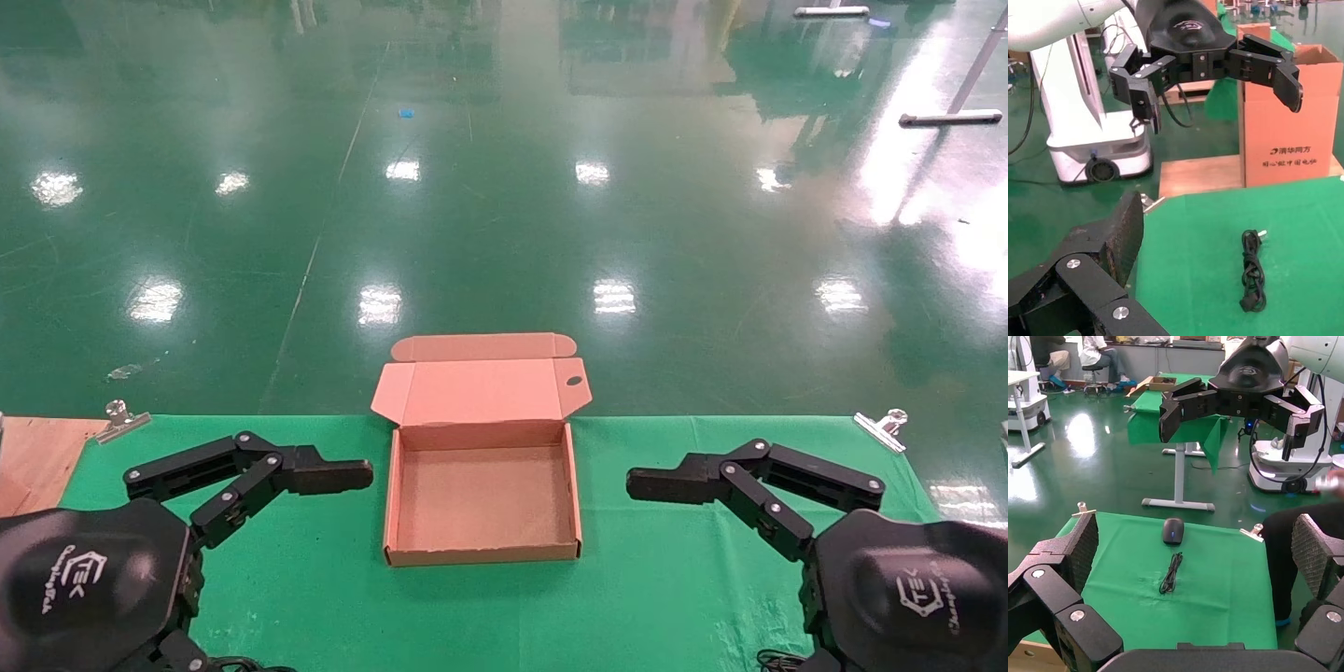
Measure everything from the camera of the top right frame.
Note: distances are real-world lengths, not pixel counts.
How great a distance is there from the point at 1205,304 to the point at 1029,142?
2669 mm

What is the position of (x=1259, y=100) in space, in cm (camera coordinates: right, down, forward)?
(34.1, -27.6, 145.3)

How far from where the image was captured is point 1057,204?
226.3 centimetres

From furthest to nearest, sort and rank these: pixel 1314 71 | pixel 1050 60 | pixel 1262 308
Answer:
pixel 1050 60, pixel 1314 71, pixel 1262 308

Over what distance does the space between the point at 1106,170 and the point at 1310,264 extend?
1.766 metres

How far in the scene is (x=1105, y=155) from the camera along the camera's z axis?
2.304 metres

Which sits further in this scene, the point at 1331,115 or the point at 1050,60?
the point at 1050,60

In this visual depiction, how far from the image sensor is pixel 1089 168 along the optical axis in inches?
89.75

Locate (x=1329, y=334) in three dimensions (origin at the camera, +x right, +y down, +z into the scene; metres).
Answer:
(0.258, 0.283, 0.569)

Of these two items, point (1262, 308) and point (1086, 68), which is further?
point (1086, 68)

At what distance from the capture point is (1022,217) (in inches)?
86.85

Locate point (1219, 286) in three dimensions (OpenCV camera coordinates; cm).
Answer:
(8.4, 23.2, 69.6)

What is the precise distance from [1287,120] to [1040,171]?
5.836ft

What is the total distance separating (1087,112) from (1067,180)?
441 millimetres

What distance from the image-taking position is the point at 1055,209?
222.4cm

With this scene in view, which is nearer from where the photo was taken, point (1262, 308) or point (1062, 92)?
point (1262, 308)

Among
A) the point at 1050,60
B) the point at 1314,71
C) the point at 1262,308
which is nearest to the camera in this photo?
the point at 1262,308

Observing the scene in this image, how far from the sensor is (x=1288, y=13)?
5242mm

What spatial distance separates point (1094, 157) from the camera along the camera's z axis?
2.273 metres

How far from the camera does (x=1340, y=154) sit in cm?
219.2

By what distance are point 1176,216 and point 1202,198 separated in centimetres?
9.3

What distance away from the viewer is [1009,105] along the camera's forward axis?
12.144 ft

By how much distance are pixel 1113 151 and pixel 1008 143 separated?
1.067m
